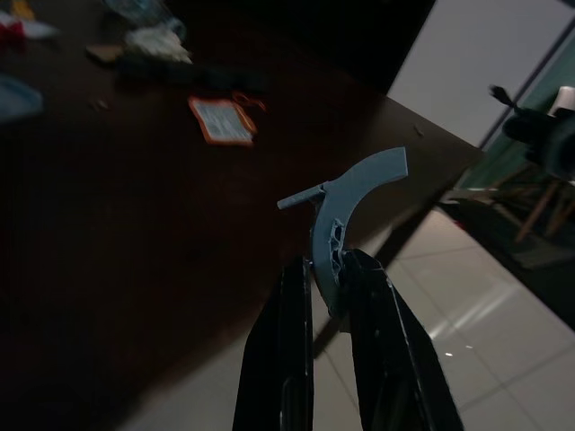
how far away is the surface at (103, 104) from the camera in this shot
353 mm
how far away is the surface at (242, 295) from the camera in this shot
233 mm
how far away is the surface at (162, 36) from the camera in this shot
479 mm
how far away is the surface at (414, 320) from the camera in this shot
82 mm
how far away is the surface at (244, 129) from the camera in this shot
407 mm
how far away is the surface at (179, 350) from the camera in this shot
191 mm
